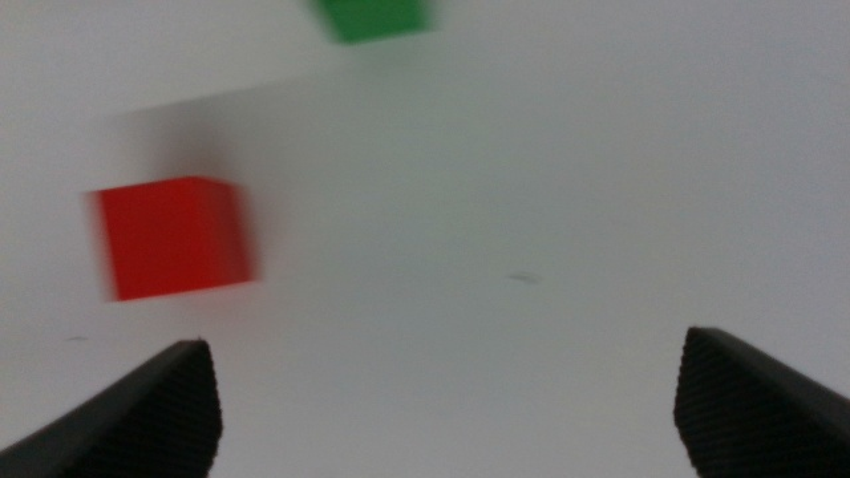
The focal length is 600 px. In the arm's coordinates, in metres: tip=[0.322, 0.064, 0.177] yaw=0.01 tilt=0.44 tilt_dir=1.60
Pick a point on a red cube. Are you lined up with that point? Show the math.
Red cube: pixel (175, 238)
Spot straight below the gripper: (440, 337)
Error right in the image ~ -0.114 m
Error up in the image ~ 0.045 m
Image right, in the arm's axes = (cos(yaw), sin(yaw)) = (cos(0.01), sin(0.01)) = (1.000, 0.010)
Image up, in the arm's axes = (-sin(yaw), cos(yaw)) = (-0.010, 1.000)
Move = error right * image right + error up * image up = -0.114 * (1.000, 0.010) + 0.045 * (-0.010, 1.000) = (-0.114, 0.044) m
Goal = tip + move = (0.322, 0.064) + (-0.114, 0.044) = (0.208, 0.108) m
Distance to move = sqrt((-0.114)**2 + 0.044**2) = 0.122 m
Lined up (within 0.02 m)? 0.122 >= 0.02, so no
